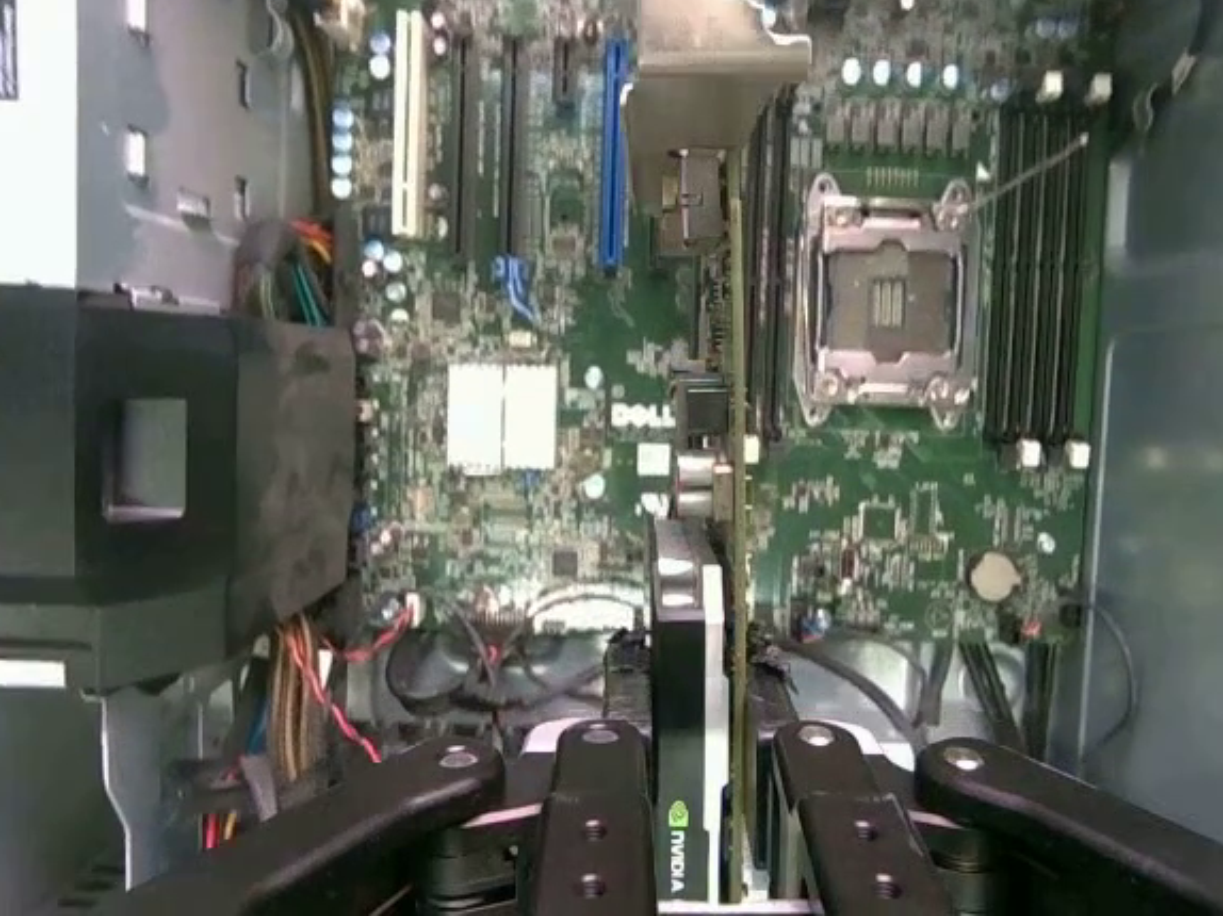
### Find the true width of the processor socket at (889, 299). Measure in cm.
7.5 cm

